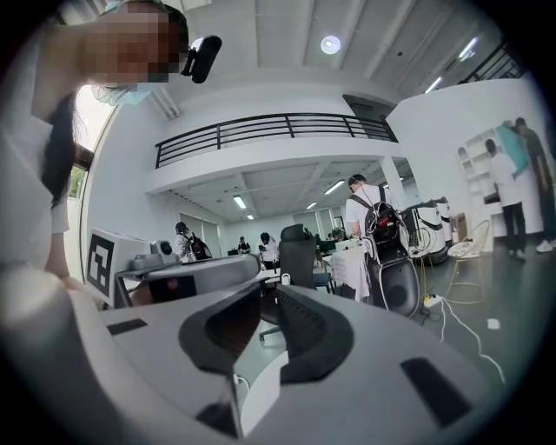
[request] the spot at pixel (358, 143) further than 0.97 m from cam
A. Yes
B. No
[reply] A
[request] In this photo, does the spot at pixel (164, 159) lie less than 4.4 m from the point the shot was taken from?
A. Yes
B. No
[reply] A
[request] Which lies at the greater depth: the spot at pixel (304, 155) or the spot at pixel (284, 109)?
A. the spot at pixel (304, 155)
B. the spot at pixel (284, 109)
[reply] B
[request] Give the depth of the spot at pixel (363, 268) relative to the camera.
A. 1.1 m
B. 0.6 m
C. 2.2 m
D. 4.3 m
[reply] A
[request] Is it the spot at pixel (281, 253) or the spot at pixel (319, 131) that's farther from the camera?
A. the spot at pixel (319, 131)
B. the spot at pixel (281, 253)
[reply] A
